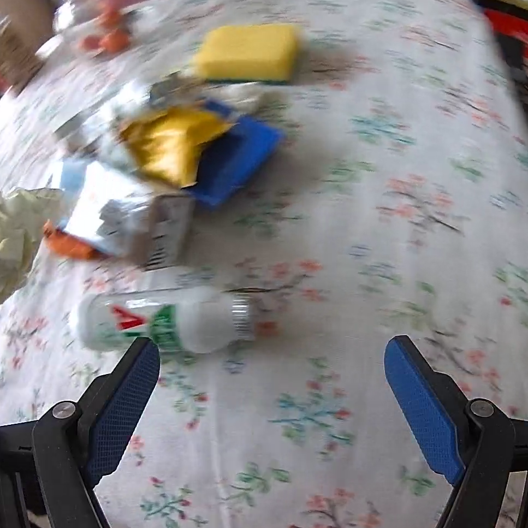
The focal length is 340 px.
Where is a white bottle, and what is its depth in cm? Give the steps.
Position in the image: (196, 319)
Opposite edges: (161, 290), (163, 353)
Span in the image = √((163 - 161)² + (353 - 290)²) = 63 px
Real span ≈ 3.4 cm
Depth = focal length · real span / span in the image = 340 · 3.4 / 63 = 18.3 cm
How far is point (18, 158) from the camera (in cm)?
31.1
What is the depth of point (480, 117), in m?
0.218
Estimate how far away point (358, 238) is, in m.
0.203
